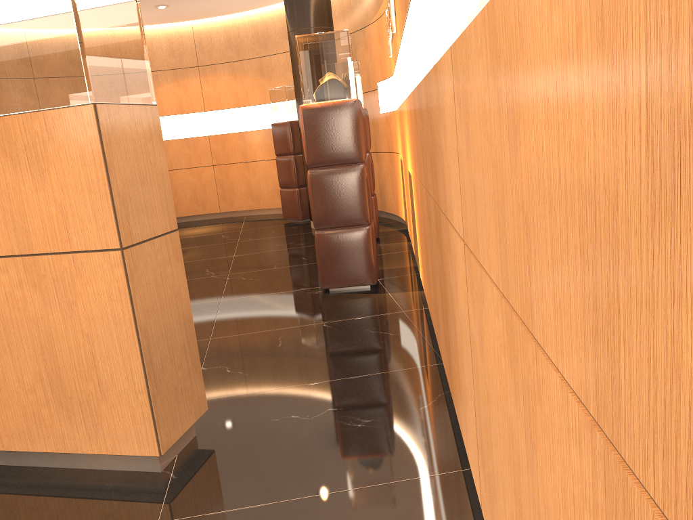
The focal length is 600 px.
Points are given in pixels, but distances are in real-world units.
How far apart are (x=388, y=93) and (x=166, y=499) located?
622cm

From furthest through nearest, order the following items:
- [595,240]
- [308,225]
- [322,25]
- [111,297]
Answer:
[308,225] → [322,25] → [111,297] → [595,240]

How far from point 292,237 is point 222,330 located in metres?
3.69

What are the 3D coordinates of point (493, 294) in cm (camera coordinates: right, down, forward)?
(30, 7, 123)

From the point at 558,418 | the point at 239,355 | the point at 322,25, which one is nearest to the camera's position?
the point at 558,418

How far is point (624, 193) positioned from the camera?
1.64 ft

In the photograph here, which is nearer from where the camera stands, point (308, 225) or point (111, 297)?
point (111, 297)

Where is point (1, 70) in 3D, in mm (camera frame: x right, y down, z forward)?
(-1225, -671, 2128)

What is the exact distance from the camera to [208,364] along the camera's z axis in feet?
11.7

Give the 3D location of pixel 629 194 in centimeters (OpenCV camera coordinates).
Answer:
(23, -5, 49)

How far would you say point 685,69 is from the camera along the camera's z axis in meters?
0.38

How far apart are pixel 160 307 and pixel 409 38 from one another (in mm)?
2048

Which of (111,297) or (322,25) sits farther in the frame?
(322,25)

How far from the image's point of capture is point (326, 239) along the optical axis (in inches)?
188

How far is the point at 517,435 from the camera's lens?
1.10 m

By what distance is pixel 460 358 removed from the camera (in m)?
2.04

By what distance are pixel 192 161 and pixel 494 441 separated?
32.2 feet

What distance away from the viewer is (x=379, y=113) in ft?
26.5

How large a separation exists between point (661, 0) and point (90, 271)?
85.5 inches

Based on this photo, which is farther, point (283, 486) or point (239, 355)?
point (239, 355)

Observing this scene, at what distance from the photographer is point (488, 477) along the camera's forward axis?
157 centimetres

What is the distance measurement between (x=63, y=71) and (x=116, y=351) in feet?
3.35

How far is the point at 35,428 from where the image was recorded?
246 cm
